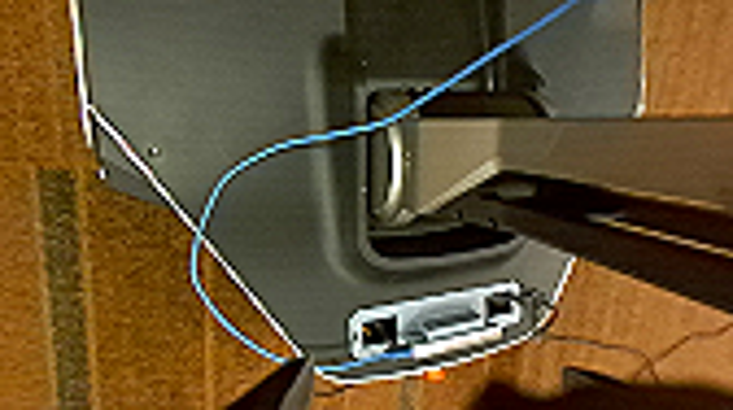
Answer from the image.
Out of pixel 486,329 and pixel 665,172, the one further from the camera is pixel 486,329.
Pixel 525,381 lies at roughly 1020 millimetres from the camera.
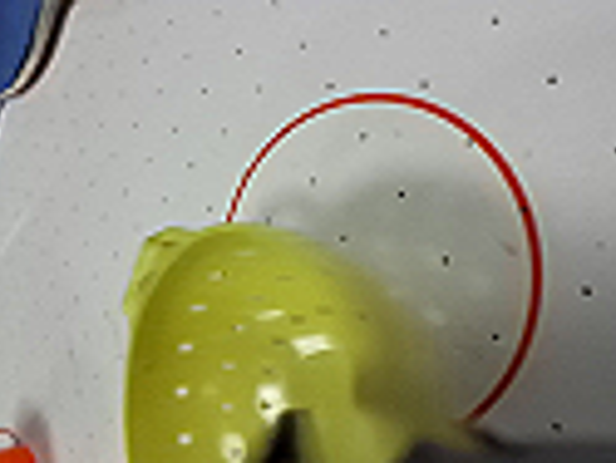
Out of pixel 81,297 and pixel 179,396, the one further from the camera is pixel 81,297.
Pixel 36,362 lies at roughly 311 millimetres from the camera.
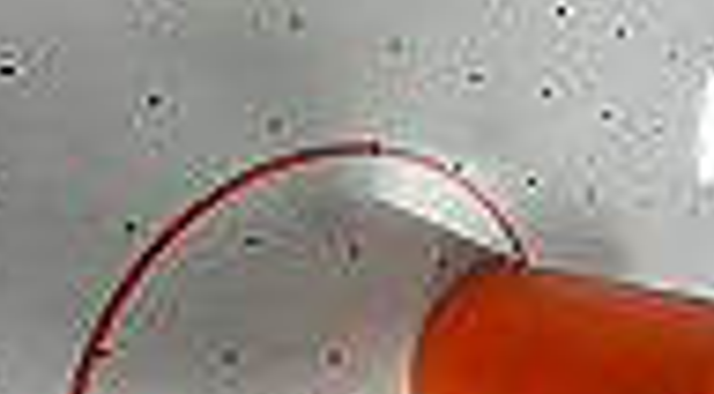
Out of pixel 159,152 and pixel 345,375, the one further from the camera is pixel 345,375.
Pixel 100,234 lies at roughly 141 millimetres from the camera.
